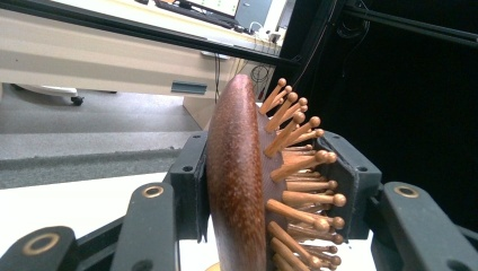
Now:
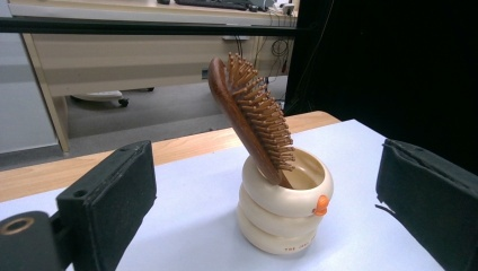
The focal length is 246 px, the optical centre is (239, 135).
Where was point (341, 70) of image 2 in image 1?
[317, 108]
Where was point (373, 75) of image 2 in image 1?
[349, 119]
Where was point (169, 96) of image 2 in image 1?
[133, 102]
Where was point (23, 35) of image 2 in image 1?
out of view
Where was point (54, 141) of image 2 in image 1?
out of view
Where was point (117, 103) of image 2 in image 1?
[69, 100]
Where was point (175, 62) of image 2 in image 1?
[143, 68]
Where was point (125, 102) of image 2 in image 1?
[79, 100]
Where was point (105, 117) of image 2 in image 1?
[49, 115]
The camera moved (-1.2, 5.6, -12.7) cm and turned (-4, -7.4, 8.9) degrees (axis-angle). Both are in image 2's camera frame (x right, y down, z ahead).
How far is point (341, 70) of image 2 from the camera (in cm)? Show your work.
Same point in image 1: (317, 108)
Lens distortion: small
Without the rotation = (317, 108) rotated by (4, 7.4, -8.9) degrees = (348, 74)
Disparity in x = 348 - 341 = 7 px, too small to triangulate
Estimated depth ≈ 151.1 cm
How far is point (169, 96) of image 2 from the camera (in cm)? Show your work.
Same point in image 1: (133, 102)
Lens distortion: small
Without the rotation = (133, 102) rotated by (4, 7.4, -8.9) degrees = (163, 100)
Disparity in x = 163 - 169 = -6 px, too small to triangulate
Estimated depth ≈ 203.6 cm
